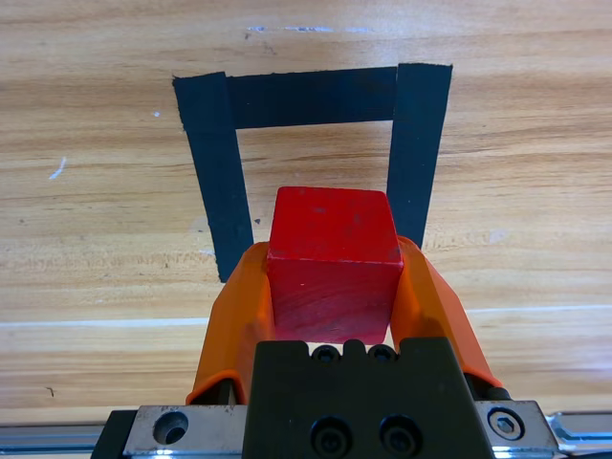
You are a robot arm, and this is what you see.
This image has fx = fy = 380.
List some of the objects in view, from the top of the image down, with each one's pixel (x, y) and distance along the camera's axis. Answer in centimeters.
black tape: [423, 90]; 14.0 cm
black tape: [360, 95]; 14.2 cm
black tape: [205, 112]; 14.6 cm

